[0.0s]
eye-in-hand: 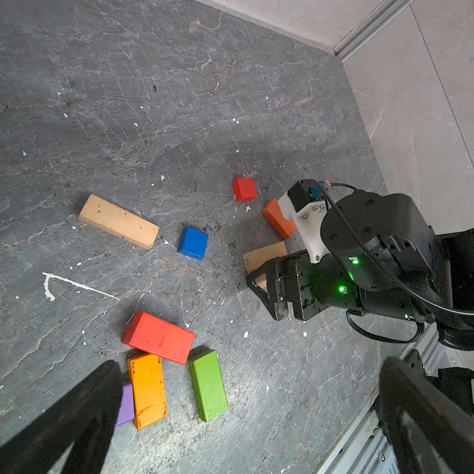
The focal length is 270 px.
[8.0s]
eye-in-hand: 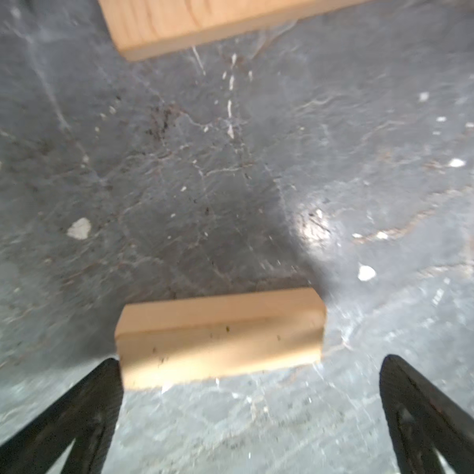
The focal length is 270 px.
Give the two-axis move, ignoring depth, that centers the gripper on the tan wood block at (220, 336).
Left by 0.4 inches, then up by 0.5 inches
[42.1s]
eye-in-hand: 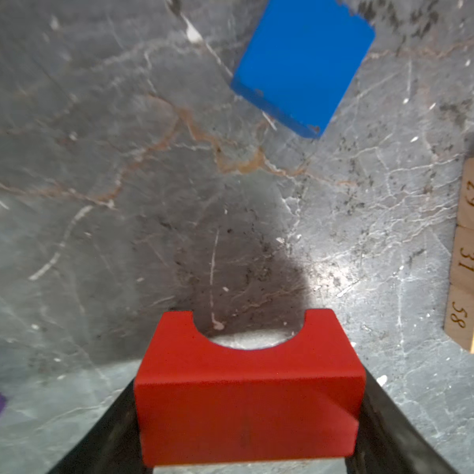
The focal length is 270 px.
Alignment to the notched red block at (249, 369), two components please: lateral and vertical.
Left by 0.0 inches, then up by 1.0 inches
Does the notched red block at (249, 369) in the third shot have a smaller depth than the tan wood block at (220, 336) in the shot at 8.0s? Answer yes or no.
Yes
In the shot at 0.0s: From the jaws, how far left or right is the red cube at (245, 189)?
Left by 0.2 inches
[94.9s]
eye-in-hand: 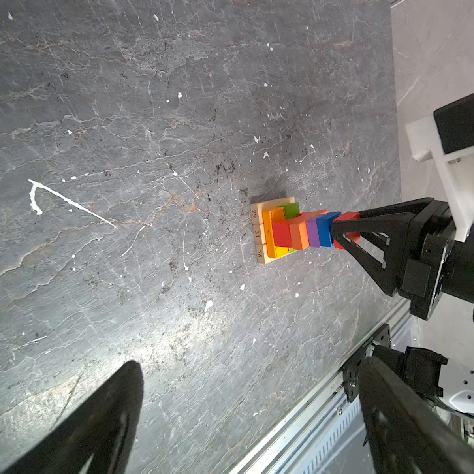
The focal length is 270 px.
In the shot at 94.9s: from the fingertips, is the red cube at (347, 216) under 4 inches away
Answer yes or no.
No
